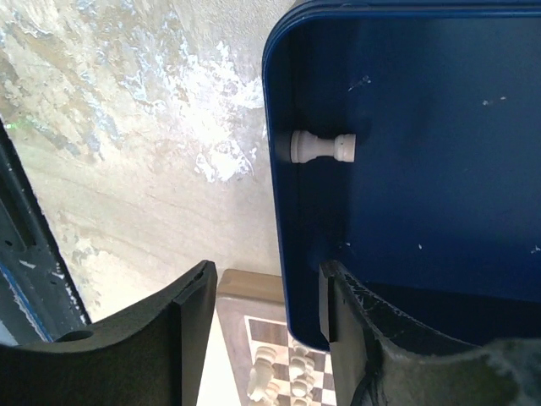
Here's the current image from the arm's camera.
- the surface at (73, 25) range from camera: 18.6 centimeters
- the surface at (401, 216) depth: 20.5 centimeters
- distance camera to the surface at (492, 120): 15.9 centimeters
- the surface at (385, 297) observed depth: 23.6 centimeters
